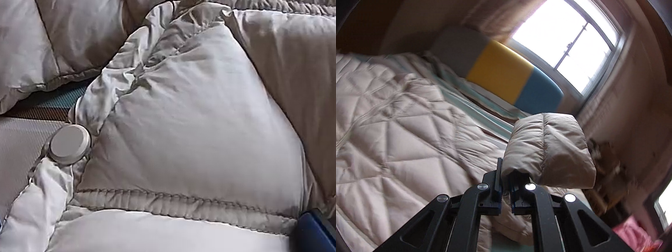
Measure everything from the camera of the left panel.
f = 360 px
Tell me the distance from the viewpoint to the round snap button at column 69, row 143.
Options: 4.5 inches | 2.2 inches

4.5 inches

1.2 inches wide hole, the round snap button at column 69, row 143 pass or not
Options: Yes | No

Yes

